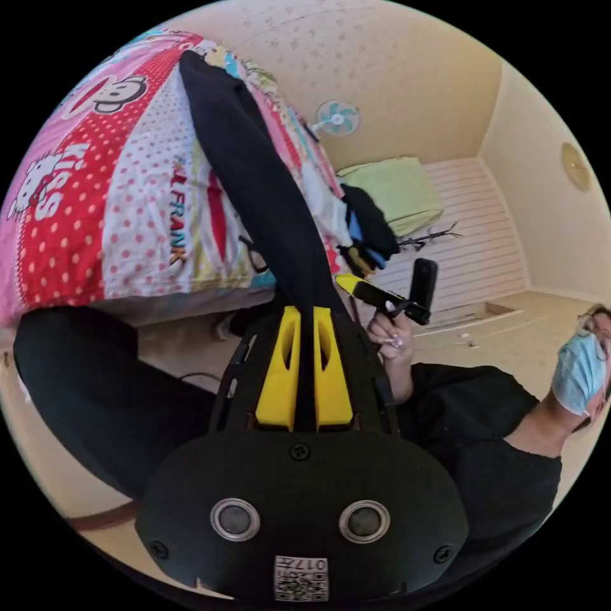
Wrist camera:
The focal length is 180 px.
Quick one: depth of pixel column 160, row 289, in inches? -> 6.8 in
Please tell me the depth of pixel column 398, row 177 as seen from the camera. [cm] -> 163.1 cm
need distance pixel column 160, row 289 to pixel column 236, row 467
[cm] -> 22.1 cm
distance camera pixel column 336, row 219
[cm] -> 64.1 cm
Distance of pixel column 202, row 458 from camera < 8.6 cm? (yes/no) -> yes
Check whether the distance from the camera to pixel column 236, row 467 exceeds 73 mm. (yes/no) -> no
